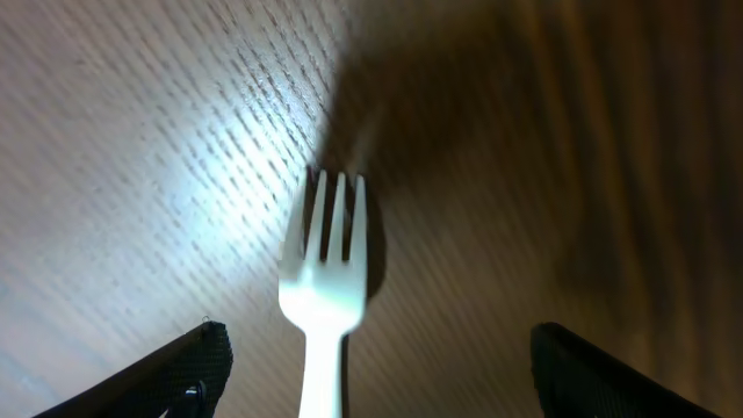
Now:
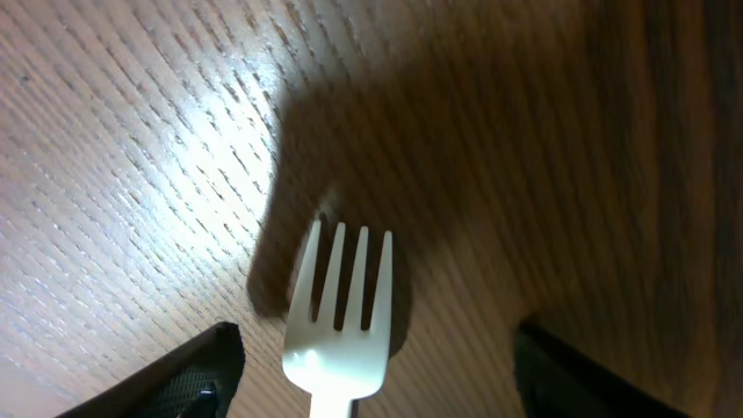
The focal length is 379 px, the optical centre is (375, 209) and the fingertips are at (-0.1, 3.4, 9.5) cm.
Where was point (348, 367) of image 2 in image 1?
[334, 297]
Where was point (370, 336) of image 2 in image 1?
[350, 266]
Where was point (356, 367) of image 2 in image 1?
[341, 297]
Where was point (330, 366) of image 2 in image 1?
[318, 295]
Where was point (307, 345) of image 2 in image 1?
[298, 277]
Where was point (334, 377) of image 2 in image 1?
[323, 306]
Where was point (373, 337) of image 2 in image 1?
[352, 266]
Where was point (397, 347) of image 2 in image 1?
[377, 284]
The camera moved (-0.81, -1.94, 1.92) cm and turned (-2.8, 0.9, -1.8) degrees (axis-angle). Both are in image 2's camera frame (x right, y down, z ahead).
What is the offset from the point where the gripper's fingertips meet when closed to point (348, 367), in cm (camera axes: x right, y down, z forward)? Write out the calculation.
Same point in image 1: (334, 297)
Lens distortion: small
Corrected for the turn = (334, 297) rotated by (2.8, -0.9, 1.8) degrees = (326, 276)
Parallax in y = 276 - 367 = -91 px
Pixels from centre = 276 - 209 = 67 px
Depth = (focal length * move down - pixels from centre * move ahead) / parallax = (379 * (-1.94) - 67 * 1.92) / (-91) = (-735.26 - 128.64) / (-91) = -863.9 / (-91) = 9.5 cm
Right of the camera = (x - centre x) * depth / focal length = (348 - 375) * 9.5 / 379 = -0.7 cm
Down from the camera = (y - centre y) * depth / focal length = (367 - 209) * 9.5 / 379 = 4.0 cm
Offset = (right, down, depth) - fingertips = (-0.7, 4.0, 9.5) - (-0.1, 3.4, 9.5) = (-0.6, 0.6, 0.0) cm
Between the fingers? yes
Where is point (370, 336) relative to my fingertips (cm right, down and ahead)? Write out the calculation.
Same point in image 1: (350, 266)
Lens distortion: small
Corrected for the turn = (350, 266) rotated by (2.8, -0.9, 1.8) degrees = (343, 246)
Parallax in y = 246 - 336 = -90 px
Pixels from centre = 246 - 209 = 37 px
Depth = (focal length * move down - pixels from centre * move ahead) / parallax = (379 * (-1.94) - 37 * 1.92) / (-90) = (-735.26 - 71.04) / (-90) = -806.3 / (-90) = 9.0 cm
Right of the camera = (x - centre x) * depth / focal length = (370 - 375) * 9.0 / 379 = -0.1 cm
Down from the camera = (y - centre y) * depth / focal length = (336 - 209) * 9.0 / 379 = 3.0 cm
Offset = (right, down, depth) - fingertips = (-0.1, 3.0, 9.0) - (-0.1, 3.4, 9.5) = (0.0, -0.4, -0.5) cm
Between the fingers? yes
